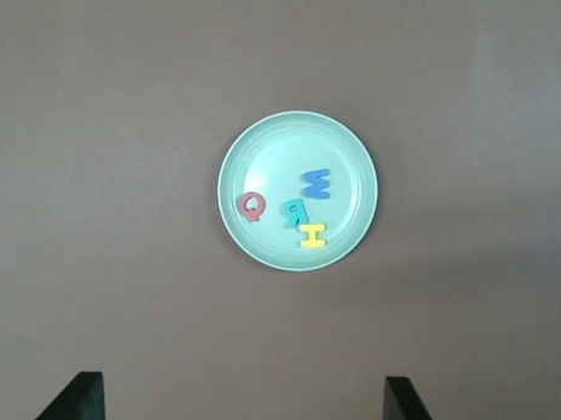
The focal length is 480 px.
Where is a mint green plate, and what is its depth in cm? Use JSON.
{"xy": [286, 146], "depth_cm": 61.1}
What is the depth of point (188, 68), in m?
0.615
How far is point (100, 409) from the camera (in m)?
0.148
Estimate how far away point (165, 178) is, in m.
0.624
